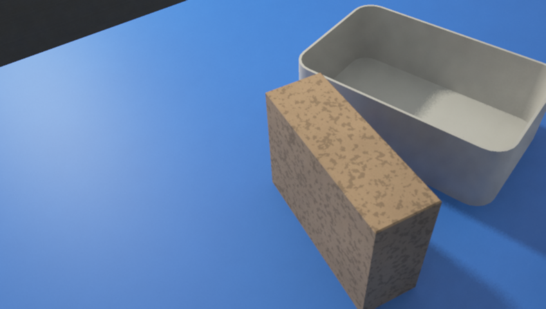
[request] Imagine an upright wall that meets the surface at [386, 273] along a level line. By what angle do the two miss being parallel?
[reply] 0°
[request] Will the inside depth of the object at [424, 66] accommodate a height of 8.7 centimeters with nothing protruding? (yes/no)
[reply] no
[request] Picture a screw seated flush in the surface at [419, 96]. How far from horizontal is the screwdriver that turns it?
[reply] 90°
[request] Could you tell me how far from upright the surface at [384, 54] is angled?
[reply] 0°
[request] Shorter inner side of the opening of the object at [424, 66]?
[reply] 10.4 centimeters
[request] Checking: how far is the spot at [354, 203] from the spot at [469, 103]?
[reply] 22.3 centimeters
